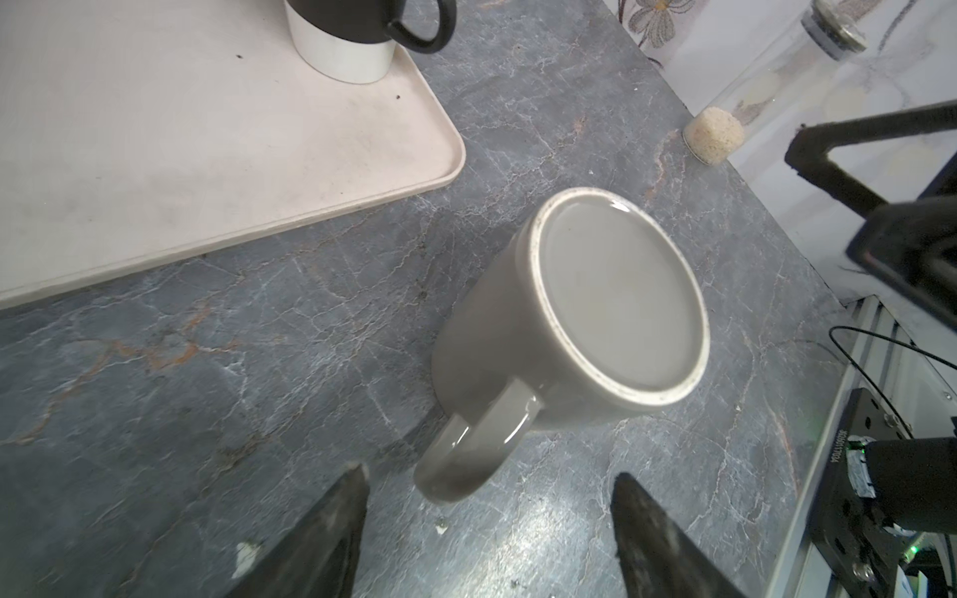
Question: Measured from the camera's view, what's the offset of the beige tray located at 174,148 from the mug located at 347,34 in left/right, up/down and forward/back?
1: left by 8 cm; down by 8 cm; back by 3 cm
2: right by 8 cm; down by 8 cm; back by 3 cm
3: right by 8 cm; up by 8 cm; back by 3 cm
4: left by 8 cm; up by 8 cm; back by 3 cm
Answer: 1: left by 8 cm; down by 8 cm; back by 3 cm

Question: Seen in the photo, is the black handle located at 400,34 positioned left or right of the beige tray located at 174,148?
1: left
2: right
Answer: 2: right

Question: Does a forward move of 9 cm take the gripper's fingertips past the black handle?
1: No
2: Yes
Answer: 1: No

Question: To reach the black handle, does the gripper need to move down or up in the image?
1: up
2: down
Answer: 1: up

